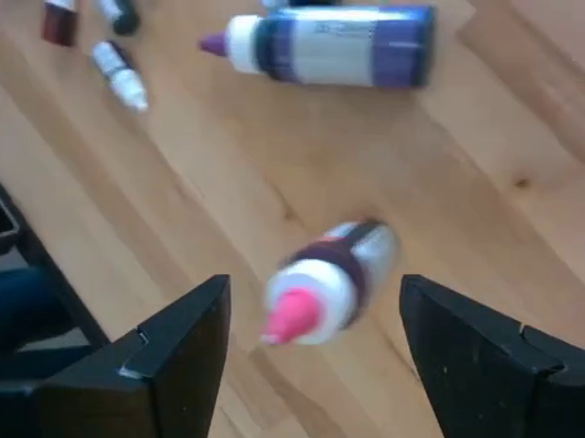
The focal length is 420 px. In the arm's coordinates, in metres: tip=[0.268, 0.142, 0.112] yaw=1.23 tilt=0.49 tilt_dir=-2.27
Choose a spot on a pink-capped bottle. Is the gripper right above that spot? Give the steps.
Pink-capped bottle: pixel (324, 286)
Spot straight below the gripper: (409, 224)
Error right in the picture ~ -0.010 m
Error up in the picture ~ -0.006 m
Picture right, in the arm's axes = (cos(yaw), sin(yaw)) = (cos(1.23), sin(1.23)) = (0.334, 0.942)
Picture up, in the arm's axes = (-sin(yaw), cos(yaw)) = (-0.942, 0.334)
Move = error right * picture right + error up * picture up = -0.010 * (0.334, 0.942) + (-0.006) * (-0.942, 0.334) = (0.002, -0.011) m
Target = tip + move = (0.268, 0.142) + (0.002, -0.011) = (0.270, 0.131) m
Length of the move = sqrt(0.002**2 + (-0.011)**2) = 0.011 m
Lined up (within 0.02 m)? 0.011 < 0.02, so yes
